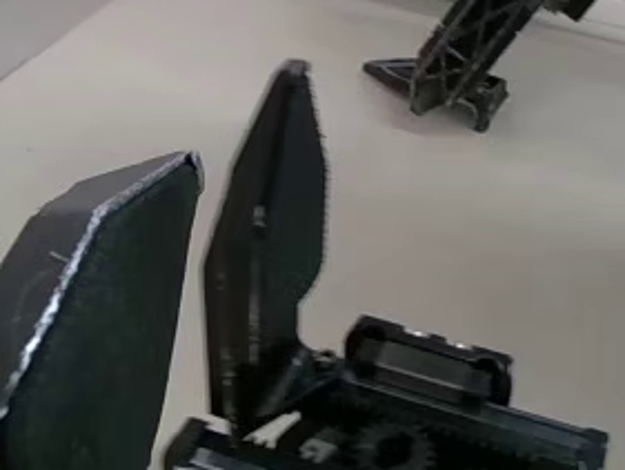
How much farther away does the spot at pixel (345, 444) sit than the spot at pixel (121, 317)?

about 9.4 cm

How far is the spot at pixel (510, 415) from me, looking through this camera?

about 17.6 cm

Please compute the straight-line distance between the spot at pixel (345, 444) and the spot at pixel (308, 143).

about 5.9 cm

What's the extra depth of the spot at pixel (7, 43) beyond the spot at pixel (292, 250)?

about 28.6 cm

Tell me the distance from the camera to the spot at pixel (308, 143).

about 15.5 cm

